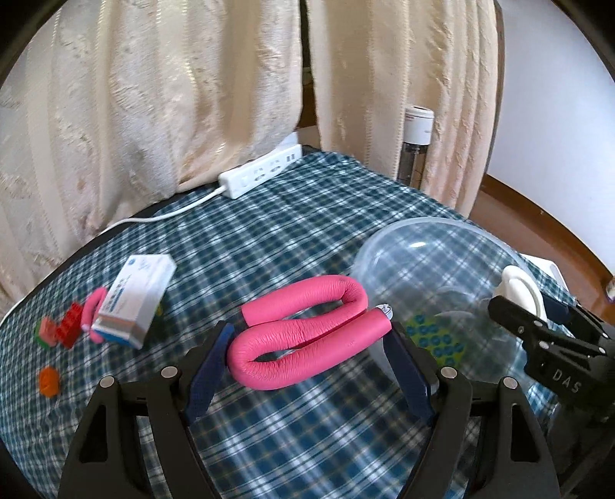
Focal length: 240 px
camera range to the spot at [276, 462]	123mm
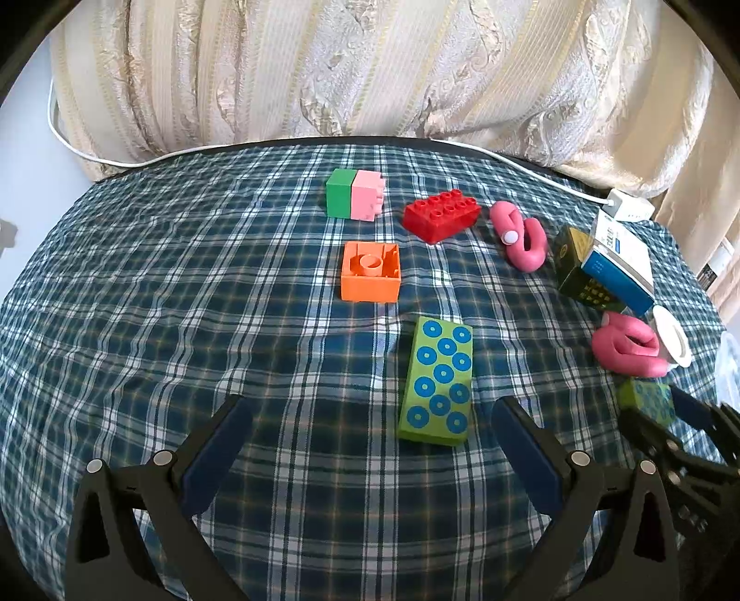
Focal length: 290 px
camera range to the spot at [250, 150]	324mm
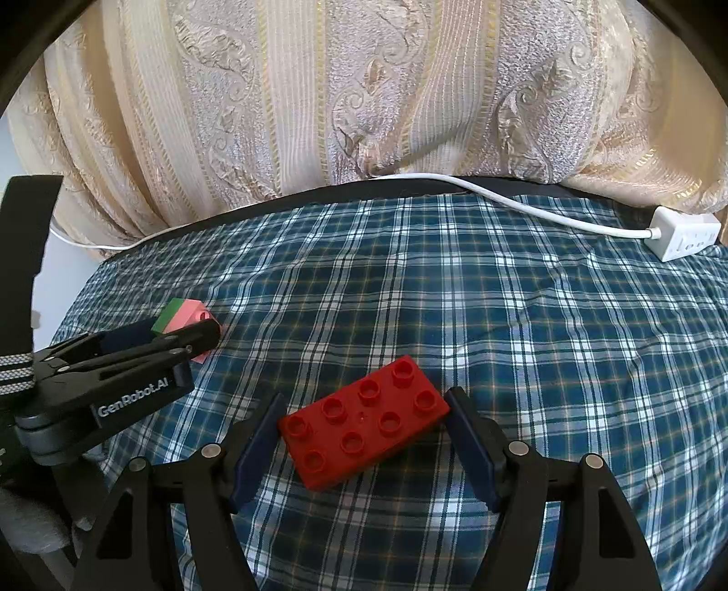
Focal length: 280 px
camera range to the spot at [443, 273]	177mm
